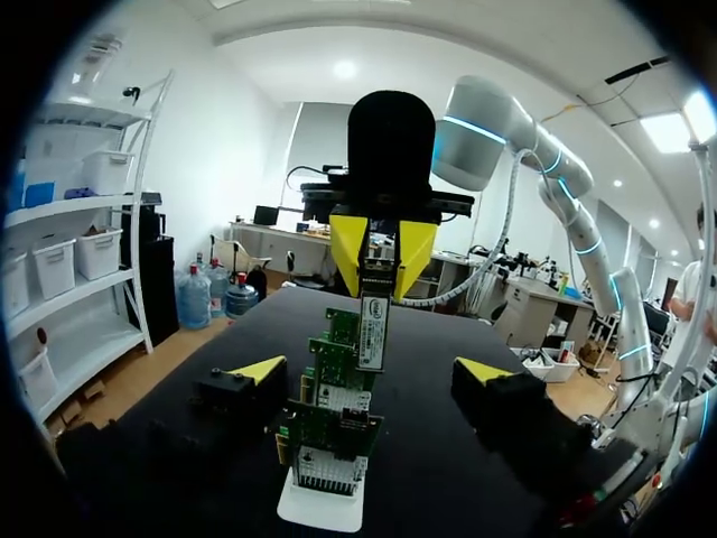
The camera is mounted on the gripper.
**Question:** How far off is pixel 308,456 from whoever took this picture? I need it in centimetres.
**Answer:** 12.3 centimetres

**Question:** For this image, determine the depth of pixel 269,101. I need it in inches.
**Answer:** 89.3 inches

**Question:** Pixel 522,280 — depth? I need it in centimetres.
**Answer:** 205.3 centimetres

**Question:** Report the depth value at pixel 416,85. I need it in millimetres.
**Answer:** 1857 millimetres

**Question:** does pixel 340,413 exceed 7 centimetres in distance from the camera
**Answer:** Yep

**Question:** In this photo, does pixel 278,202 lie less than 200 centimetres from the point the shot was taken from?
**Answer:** Nope

